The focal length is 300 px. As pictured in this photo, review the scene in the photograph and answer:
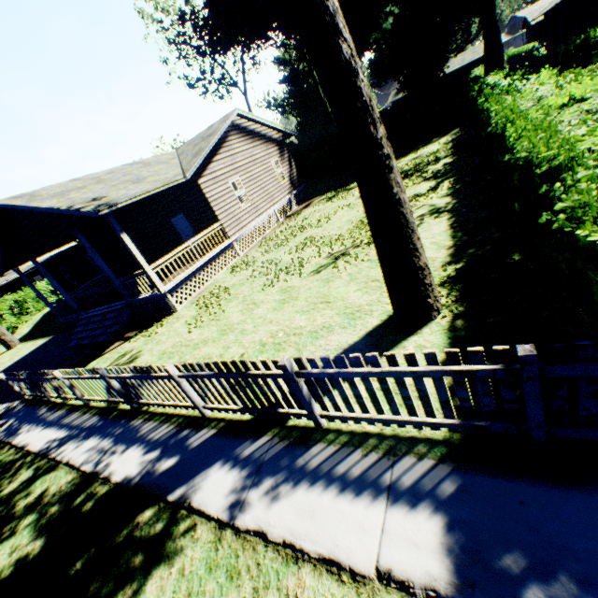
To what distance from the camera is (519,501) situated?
104 inches

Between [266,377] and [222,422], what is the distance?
170 centimetres

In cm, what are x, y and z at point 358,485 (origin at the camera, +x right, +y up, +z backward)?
(66, -208, -333)

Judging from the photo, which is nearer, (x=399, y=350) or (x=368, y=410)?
(x=368, y=410)

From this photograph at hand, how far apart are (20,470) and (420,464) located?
28.4 feet

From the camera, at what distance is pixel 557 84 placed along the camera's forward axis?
5.59 m

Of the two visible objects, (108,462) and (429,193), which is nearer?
(108,462)

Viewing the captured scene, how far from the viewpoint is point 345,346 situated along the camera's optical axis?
5.70 m

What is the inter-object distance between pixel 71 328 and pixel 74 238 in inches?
212

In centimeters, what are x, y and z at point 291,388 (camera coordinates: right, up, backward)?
(-11, -124, -416)

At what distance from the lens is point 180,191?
1506 centimetres

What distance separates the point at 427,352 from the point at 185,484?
155 inches

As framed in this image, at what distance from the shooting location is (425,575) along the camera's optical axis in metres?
2.49

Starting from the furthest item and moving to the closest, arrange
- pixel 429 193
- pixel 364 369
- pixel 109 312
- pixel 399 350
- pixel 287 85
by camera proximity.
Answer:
pixel 287 85 > pixel 109 312 > pixel 429 193 > pixel 399 350 > pixel 364 369

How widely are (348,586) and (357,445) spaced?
134 cm

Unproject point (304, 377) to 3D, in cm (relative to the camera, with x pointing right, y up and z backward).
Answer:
(7, -100, -383)

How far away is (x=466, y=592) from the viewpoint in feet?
7.57

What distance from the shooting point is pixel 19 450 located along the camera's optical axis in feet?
24.9

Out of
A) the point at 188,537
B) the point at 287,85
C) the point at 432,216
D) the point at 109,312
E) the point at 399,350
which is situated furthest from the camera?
the point at 287,85

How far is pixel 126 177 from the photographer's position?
13.8 metres

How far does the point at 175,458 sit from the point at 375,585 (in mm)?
3606

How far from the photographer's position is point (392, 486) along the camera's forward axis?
317 cm

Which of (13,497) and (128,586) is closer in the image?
(128,586)
